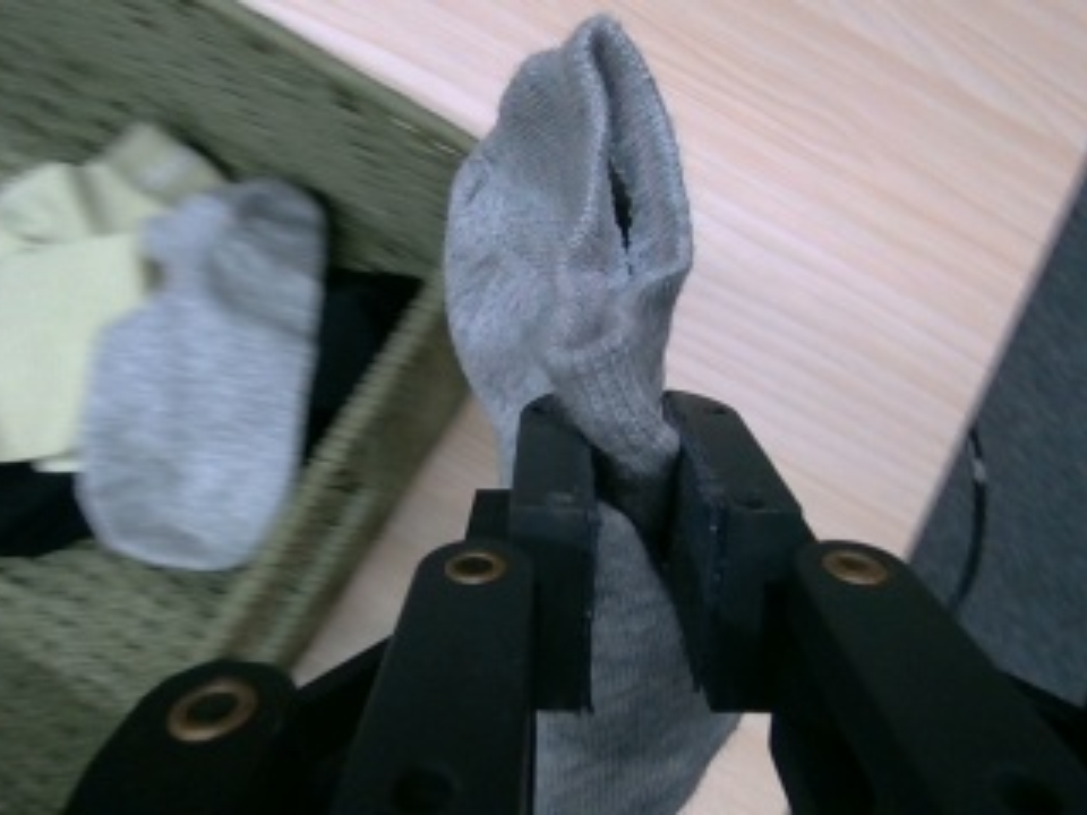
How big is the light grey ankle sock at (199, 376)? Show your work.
Actual span: about 13.4 cm
Endpoints: (170, 566), (230, 187)
Span in the image = sqrt((230 - 170)^2 + (566 - 187)^2) = 384 px
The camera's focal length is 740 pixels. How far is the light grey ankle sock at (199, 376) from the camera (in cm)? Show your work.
Depth = focal length * actual span / span in the image = 740 * 13.4 / 384 = 25.8 cm
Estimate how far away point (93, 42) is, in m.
0.276
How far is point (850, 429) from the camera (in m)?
0.307
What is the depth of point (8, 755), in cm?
27.2
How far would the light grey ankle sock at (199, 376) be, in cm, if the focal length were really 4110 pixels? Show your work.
Depth = focal length * actual span / span in the image = 4110 * 13.4 / 384 = 143.4 cm
